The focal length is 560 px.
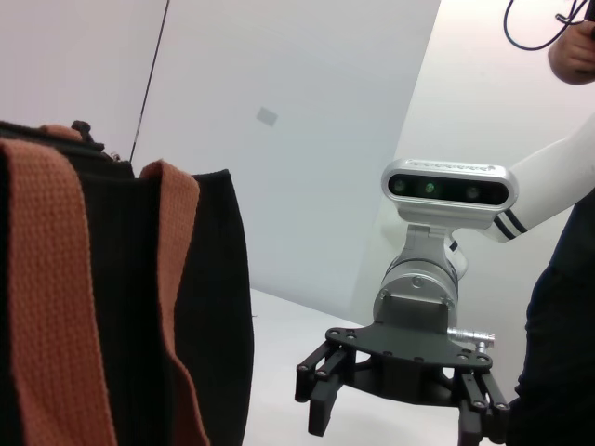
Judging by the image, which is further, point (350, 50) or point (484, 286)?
point (484, 286)

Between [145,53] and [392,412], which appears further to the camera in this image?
[145,53]

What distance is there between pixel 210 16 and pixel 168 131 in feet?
0.630

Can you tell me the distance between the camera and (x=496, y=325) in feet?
5.099

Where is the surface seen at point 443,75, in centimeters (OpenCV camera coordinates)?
(44.5, -43.8, 166.2)

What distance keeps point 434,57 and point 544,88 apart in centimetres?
31.7

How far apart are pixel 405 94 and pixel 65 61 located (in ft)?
1.550

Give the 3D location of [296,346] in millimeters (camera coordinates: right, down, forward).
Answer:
(6, 146, 685)

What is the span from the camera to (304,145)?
876 mm

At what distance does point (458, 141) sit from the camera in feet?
5.471

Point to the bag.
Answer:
(209, 308)

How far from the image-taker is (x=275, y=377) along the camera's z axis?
1.869 ft

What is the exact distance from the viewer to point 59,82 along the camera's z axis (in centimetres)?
75.9

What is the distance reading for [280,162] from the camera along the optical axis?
0.888 meters

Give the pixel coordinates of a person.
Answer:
(569, 308)

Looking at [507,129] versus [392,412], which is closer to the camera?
[392,412]

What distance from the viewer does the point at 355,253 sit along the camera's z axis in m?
0.877

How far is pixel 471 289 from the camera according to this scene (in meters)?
1.588

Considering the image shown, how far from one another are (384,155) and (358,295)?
22.4 centimetres
